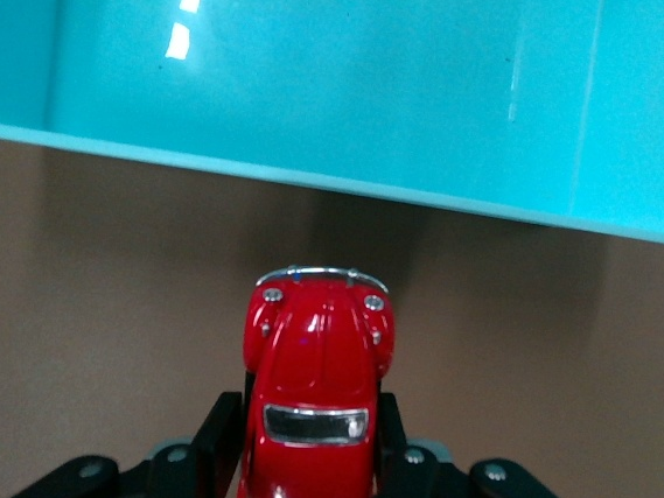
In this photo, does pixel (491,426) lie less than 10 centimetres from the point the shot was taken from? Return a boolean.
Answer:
false
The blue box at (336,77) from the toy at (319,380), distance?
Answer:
17.5 centimetres
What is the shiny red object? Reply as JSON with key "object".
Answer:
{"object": "toy car"}
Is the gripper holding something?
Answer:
Yes, there is something between its jaws.
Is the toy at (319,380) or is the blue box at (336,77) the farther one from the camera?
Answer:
the blue box
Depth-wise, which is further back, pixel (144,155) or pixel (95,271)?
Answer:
pixel (95,271)
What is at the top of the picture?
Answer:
It is a light-blue plastic bin, only partly in view.
